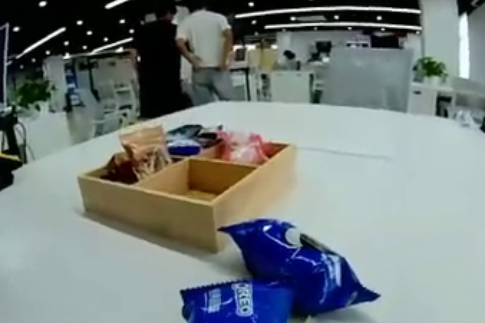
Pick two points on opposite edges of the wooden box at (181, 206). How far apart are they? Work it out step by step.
Actual span ≈ 21.9 cm
Edges: (103, 218), (282, 192)
Span in pixels = √((282 - 103)² + (218 - 192)²) = 181 px
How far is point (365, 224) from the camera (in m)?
0.283
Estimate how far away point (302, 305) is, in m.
0.174
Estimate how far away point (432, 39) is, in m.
3.997
